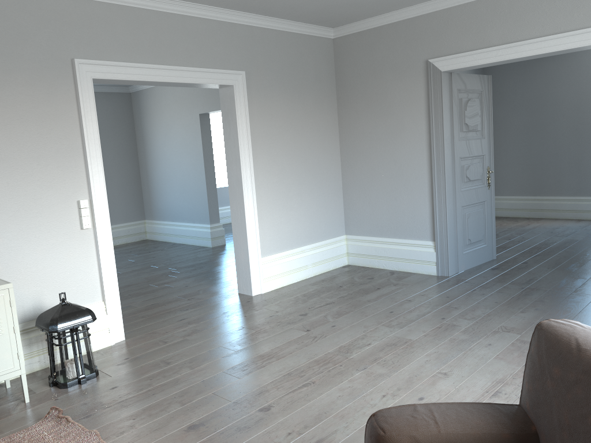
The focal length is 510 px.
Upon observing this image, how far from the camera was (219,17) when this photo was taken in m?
4.69

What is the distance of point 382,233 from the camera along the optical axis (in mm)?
5812

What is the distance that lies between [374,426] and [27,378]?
2.87 meters

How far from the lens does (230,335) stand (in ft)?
13.3

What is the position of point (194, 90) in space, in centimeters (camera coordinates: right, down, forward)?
(-154, -196, 782)

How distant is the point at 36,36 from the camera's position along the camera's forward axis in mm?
3593

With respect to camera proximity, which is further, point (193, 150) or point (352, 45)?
point (193, 150)

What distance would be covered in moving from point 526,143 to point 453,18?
431cm

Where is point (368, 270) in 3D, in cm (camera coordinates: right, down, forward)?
(83, 59, 582)

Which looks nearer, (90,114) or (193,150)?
(90,114)

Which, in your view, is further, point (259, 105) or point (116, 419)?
point (259, 105)

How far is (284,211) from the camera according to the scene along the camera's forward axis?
5.42 m

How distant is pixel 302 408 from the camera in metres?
2.82

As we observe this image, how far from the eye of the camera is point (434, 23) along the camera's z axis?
16.5 feet

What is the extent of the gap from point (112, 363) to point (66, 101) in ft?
6.36

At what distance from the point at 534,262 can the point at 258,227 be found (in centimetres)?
303

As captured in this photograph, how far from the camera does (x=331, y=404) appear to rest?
2.85 m

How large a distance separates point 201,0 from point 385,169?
2.58 m

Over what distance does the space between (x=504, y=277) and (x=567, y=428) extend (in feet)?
12.8

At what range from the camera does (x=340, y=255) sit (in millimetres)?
6074

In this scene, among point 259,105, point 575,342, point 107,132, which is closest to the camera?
point 575,342

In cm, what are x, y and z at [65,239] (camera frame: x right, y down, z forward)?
(-170, 16, 379)

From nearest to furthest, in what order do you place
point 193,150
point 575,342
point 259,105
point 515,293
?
point 575,342, point 515,293, point 259,105, point 193,150
